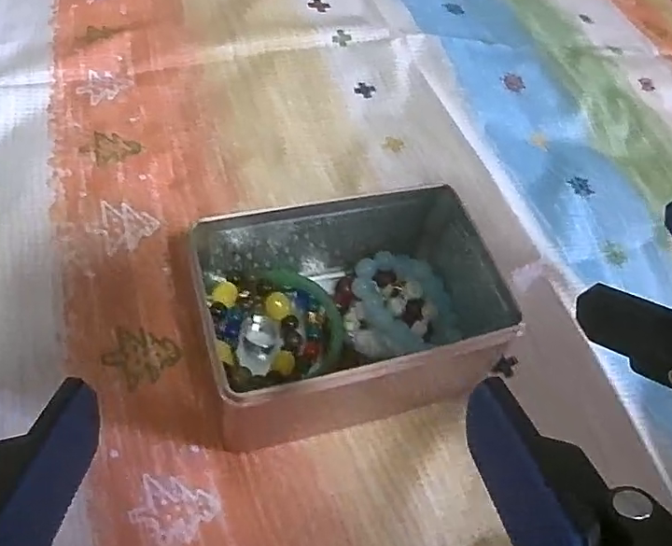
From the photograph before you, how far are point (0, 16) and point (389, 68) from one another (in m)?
0.337

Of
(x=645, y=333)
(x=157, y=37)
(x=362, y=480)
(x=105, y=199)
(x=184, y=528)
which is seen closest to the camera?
(x=645, y=333)

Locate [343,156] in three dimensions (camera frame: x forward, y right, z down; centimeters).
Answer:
(38.1, 0.5, -7.8)

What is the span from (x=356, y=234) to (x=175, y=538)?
177mm

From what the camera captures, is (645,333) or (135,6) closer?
(645,333)

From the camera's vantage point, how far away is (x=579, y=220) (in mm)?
387

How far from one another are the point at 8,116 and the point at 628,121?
20.42 inches

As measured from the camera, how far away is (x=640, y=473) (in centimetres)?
26.6

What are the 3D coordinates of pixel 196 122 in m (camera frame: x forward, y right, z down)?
(0.374, -0.094, -0.102)

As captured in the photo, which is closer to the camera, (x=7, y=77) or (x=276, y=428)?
(x=276, y=428)

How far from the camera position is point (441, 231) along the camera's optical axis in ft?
1.011

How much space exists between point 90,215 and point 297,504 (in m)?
0.200

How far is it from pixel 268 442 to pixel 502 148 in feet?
0.920

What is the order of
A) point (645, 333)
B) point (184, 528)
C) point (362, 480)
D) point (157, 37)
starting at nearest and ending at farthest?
point (645, 333), point (184, 528), point (362, 480), point (157, 37)

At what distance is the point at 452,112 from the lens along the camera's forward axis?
421 millimetres

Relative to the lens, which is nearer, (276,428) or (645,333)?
(645,333)

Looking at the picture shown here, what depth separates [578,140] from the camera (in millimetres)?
440

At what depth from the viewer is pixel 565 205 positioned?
1.287ft

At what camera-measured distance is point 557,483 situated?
0.087 meters

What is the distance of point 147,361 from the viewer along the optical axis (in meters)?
0.277

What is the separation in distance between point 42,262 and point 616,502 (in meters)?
0.298

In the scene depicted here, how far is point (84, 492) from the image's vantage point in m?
0.231

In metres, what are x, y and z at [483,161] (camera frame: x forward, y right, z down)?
(0.394, 0.106, -0.078)
